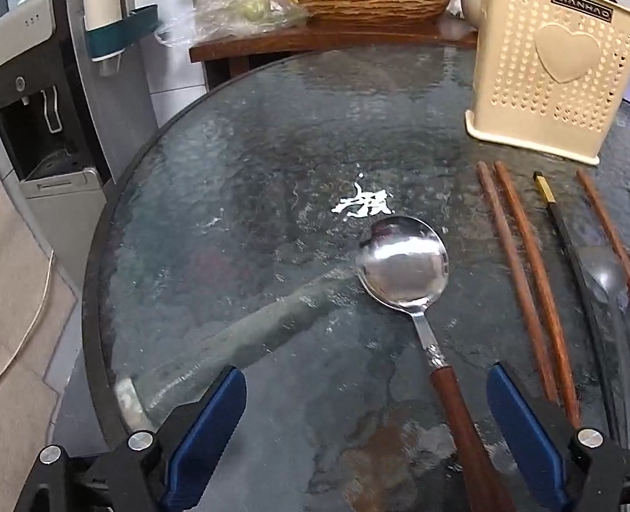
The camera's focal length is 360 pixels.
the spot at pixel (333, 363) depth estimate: 15.1 centimeters
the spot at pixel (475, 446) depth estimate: 10.8 centimeters
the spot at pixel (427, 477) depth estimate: 11.1 centimeters
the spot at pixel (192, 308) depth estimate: 17.9 centimeters
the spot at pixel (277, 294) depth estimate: 18.0 centimeters
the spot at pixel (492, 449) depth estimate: 11.4 centimeters
